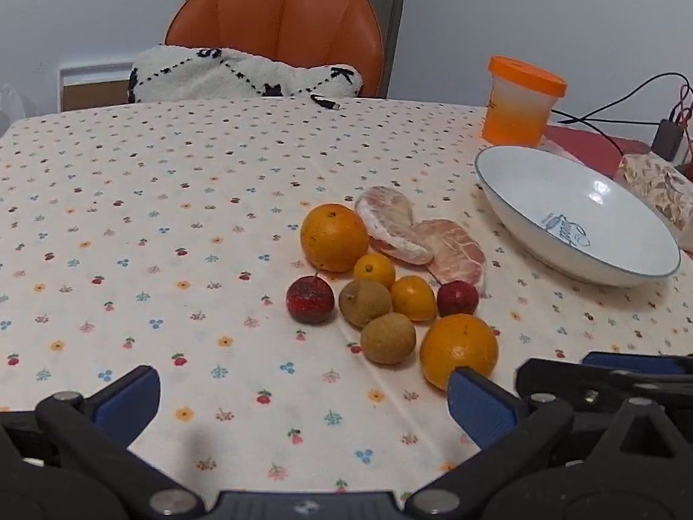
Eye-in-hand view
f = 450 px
I'm about to grab the small brown round fruit @ (388, 338). How wide is it?
~0.028 m

Out of the tissue box @ (684, 207) and the orange-lidded cup @ (522, 98), which is closer in?
the tissue box

How far is the small brown round fruit @ (388, 338) from where the picture was taken?
~0.215 m

distance from camera to the white plate @ (580, 221)?
~0.376 m

